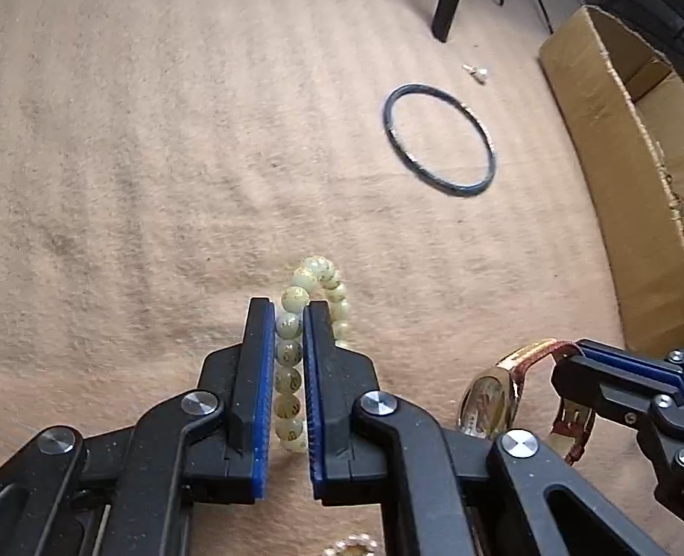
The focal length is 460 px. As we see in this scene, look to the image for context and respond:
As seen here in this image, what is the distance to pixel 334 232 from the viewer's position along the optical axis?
189 millimetres

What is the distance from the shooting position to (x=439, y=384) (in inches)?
7.37

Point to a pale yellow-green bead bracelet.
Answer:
[317, 282]

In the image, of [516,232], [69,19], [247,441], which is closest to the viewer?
[247,441]

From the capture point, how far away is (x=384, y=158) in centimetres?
21.5

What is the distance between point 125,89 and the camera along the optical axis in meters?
0.168

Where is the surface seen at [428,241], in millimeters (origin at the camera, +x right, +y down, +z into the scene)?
(40, -16, 209)

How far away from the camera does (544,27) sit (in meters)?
0.361

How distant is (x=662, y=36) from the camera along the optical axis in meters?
1.813

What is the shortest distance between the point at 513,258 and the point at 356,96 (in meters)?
0.117

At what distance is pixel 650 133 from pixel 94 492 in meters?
0.495

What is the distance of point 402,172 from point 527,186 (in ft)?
0.298

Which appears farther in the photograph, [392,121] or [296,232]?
[392,121]

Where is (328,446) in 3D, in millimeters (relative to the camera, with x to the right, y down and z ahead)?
(-2, 31, 79)

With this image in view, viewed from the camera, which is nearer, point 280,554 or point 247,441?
point 247,441

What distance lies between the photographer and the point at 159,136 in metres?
0.169

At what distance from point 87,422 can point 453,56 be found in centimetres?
28.9

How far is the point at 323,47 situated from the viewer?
22.5cm
